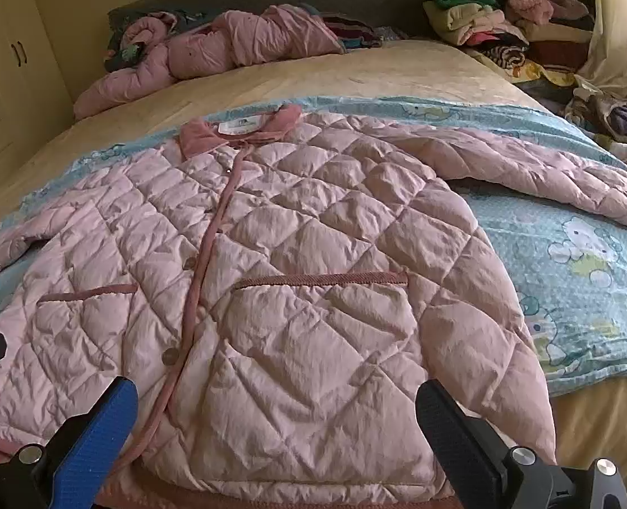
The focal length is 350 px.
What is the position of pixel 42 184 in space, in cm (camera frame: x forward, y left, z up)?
(72.8, 74.2, 22.0)

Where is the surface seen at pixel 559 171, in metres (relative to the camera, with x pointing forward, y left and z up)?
(0.358, -0.326, 0.115)

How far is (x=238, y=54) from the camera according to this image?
4.249 feet

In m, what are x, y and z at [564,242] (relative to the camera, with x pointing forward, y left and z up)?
(0.297, -0.269, 0.020)

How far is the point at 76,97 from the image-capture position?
2115 mm

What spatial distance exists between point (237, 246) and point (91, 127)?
1282mm

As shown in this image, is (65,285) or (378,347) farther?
(65,285)

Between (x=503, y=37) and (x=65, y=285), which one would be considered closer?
(x=65, y=285)

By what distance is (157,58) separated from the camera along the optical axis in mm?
1323

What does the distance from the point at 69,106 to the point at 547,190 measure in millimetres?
3084

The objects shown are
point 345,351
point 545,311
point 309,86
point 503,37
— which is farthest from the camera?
point 503,37

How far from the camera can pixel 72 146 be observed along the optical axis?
970 millimetres

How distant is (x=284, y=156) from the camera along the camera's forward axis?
473mm

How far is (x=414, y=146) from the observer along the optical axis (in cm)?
40.9

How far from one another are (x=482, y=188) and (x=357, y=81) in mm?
645

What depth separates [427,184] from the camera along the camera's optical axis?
359mm

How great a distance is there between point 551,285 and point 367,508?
244 mm

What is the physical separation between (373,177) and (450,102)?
18.83 inches

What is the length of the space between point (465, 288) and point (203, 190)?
1.077 feet

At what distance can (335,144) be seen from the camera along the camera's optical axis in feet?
1.52

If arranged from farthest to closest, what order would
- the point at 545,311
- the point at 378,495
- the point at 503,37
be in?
the point at 503,37, the point at 545,311, the point at 378,495

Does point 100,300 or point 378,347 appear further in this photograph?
point 100,300

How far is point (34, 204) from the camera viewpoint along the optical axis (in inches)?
23.88
